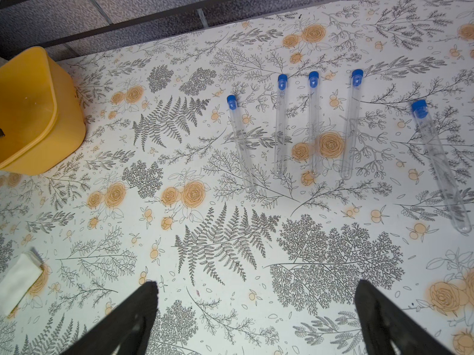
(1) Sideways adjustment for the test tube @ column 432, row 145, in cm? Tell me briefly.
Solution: 23.0 cm right, roughly.
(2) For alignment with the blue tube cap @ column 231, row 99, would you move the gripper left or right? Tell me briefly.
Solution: Left, as far as I can tell.
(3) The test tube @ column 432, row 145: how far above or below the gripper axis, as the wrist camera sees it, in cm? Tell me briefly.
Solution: 0.7 cm up.
